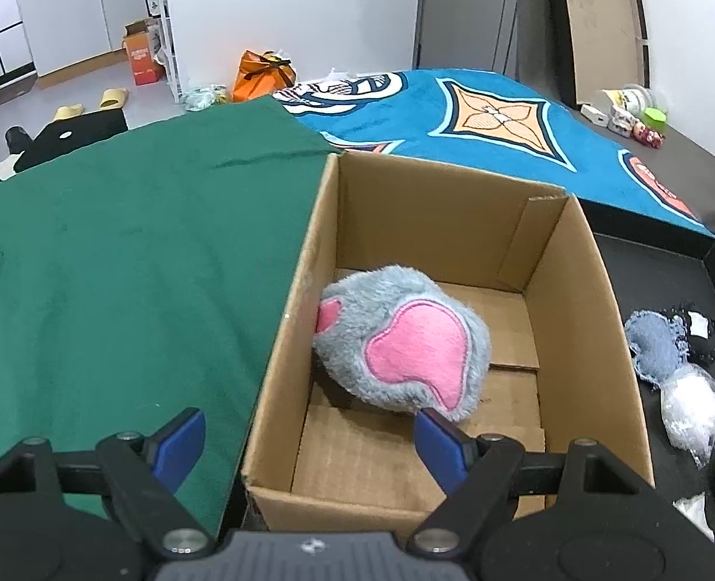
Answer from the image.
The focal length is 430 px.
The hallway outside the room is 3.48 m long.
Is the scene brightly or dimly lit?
The scene is brightly and fairly evenly lit.
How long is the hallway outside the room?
3.48 m
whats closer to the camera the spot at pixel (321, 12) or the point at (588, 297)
The point at (588, 297).
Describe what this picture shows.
A robot gripper with blue-padded fingers is positioned over a cardboard box holding a grey and pink plush item, with green and blue cloths around it.
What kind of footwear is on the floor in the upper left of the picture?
Yellow slippers
